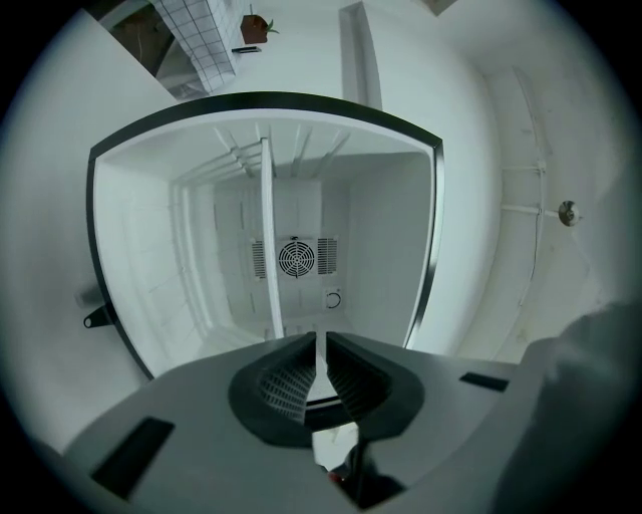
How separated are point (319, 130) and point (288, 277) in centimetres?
29.3

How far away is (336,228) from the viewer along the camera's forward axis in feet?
1.142

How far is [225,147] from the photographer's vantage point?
15.0cm

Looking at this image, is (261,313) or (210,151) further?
(261,313)

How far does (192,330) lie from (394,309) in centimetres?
43.2

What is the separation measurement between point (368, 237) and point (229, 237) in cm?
29.3

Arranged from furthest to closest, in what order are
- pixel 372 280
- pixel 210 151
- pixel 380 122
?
pixel 372 280 > pixel 210 151 > pixel 380 122

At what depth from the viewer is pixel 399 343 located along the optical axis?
207 mm

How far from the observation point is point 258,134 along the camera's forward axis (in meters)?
0.132

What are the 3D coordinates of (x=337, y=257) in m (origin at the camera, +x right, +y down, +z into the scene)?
(0.039, -0.002, 0.367)

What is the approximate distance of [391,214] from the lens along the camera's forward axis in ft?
0.722

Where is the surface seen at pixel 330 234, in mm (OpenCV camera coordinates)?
(20, -56, 349)

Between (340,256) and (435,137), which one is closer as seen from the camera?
(435,137)

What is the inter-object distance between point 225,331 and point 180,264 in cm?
18.8

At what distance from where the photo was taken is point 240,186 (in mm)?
278

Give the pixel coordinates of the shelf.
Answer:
[267, 241]

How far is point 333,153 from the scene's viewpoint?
0.582 feet

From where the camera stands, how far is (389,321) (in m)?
0.229
